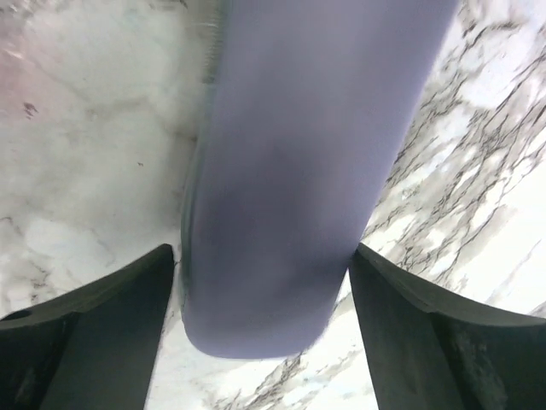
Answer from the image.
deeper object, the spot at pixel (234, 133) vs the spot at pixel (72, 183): the spot at pixel (72, 183)
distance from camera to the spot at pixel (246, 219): 12.2 cm
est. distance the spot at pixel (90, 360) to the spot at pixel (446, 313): 8.4 cm
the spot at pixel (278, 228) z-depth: 12.5 cm
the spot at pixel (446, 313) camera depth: 7.2 cm
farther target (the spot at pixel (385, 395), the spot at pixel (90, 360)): the spot at pixel (385, 395)
